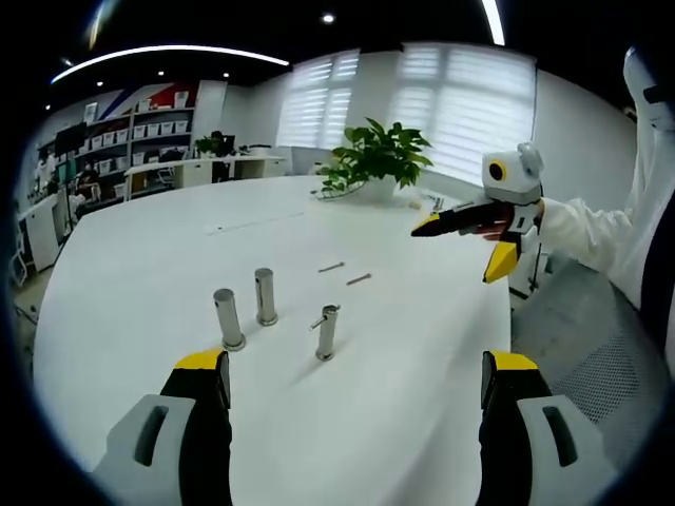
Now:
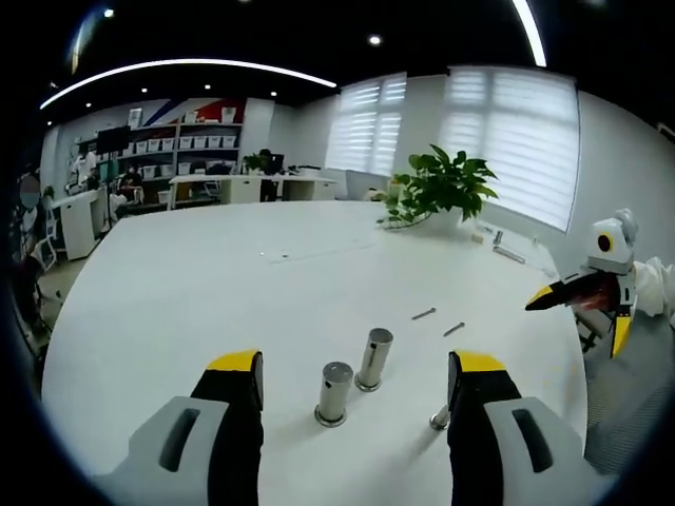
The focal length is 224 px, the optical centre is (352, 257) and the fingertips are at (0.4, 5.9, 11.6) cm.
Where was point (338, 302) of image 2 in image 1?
[260, 260]
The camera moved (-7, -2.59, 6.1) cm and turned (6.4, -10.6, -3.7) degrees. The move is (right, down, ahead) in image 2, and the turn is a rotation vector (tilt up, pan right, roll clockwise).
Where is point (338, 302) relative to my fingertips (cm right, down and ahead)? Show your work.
Same point in image 1: (260, 260)
Lens distortion: too large to triangulate
Estimated depth ≈ 31.9 cm
Right of the camera = (x - centre x) × depth / focal length = (338 - 352) × 31.9 / 224 = -2.0 cm
Down from the camera = (y - centre y) × depth / focal length = (302 - 257) × 31.9 / 224 = 6.4 cm
From the fingertips = (right, down, depth) - fingertips = (-2.0, 6.4, 31.9) - (0.4, 5.9, 11.6) = (-2.4, 0.5, 20.3) cm
If I closed now, would that point be between the fingertips? no
